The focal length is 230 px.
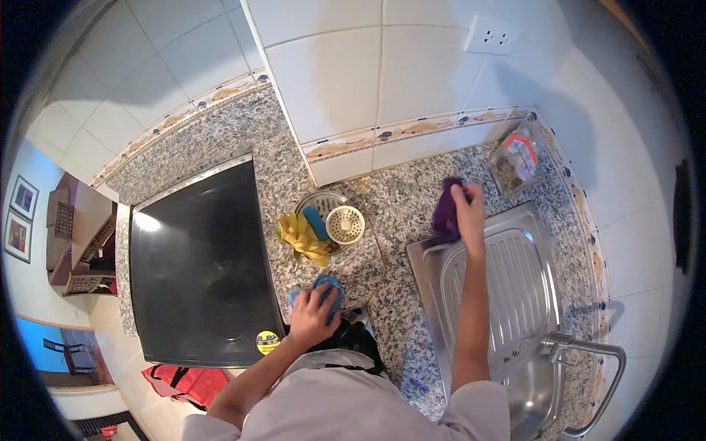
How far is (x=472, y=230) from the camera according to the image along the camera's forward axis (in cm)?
35.0

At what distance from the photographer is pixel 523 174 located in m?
0.43

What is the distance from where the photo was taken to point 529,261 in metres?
0.47

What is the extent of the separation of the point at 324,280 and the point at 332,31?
1.461 ft

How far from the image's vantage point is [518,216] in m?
0.50

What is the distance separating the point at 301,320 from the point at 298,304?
3.7 cm

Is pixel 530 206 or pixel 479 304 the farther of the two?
pixel 530 206

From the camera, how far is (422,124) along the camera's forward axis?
0.42m

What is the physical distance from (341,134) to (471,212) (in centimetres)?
27.3

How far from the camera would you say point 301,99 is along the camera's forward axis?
0.946 ft

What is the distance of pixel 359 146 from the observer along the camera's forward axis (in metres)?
0.44

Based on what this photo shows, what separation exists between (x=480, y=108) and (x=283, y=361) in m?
0.68

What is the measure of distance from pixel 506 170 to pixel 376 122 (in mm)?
384

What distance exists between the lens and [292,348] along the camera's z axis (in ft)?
1.24

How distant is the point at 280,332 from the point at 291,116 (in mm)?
472

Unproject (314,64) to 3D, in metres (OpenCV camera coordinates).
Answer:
(-0.041, -0.194, 0.238)

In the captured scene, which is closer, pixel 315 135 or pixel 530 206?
pixel 315 135

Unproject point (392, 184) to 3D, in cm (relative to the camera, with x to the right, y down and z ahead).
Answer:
(11.4, -8.1, 54.8)

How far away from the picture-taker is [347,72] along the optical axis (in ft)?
0.86

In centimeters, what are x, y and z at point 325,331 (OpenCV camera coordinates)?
(-4.3, 23.1, 41.0)
